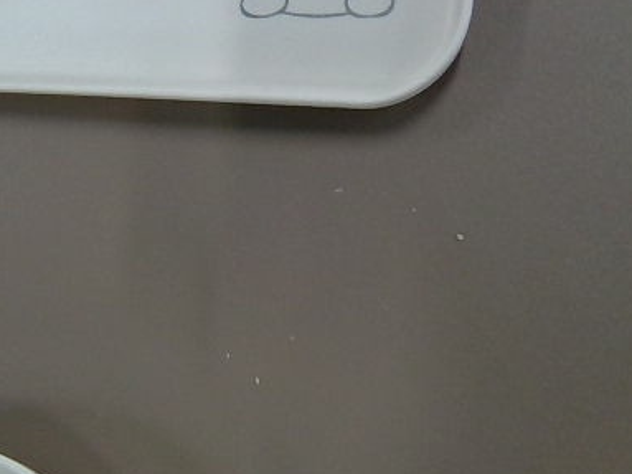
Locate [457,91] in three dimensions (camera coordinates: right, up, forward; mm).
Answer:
(49, 50, 269)

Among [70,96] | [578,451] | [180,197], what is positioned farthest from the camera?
[70,96]

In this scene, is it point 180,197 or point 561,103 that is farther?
point 180,197

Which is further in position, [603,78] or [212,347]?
[212,347]

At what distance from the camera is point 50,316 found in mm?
306

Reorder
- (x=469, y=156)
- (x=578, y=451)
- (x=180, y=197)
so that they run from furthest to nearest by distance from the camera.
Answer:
(x=180, y=197) → (x=469, y=156) → (x=578, y=451)

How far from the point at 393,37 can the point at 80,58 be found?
0.431ft

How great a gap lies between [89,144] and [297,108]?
0.090 m

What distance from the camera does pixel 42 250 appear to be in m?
0.311

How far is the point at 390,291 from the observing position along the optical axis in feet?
0.876

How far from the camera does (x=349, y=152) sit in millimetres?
278

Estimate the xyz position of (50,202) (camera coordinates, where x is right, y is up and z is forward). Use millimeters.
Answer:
(-110, 14, 313)

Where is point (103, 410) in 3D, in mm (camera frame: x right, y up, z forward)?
(-83, -68, 294)

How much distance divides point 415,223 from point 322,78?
6.4 centimetres

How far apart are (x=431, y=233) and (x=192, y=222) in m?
0.092

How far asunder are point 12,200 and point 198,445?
0.131m

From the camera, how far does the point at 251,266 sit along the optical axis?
28.3 cm

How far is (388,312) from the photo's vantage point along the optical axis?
0.874 ft

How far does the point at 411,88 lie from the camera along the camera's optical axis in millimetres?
265

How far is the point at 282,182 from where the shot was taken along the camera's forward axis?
284mm

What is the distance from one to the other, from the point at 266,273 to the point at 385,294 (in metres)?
0.045

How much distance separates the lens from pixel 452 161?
26.6 cm
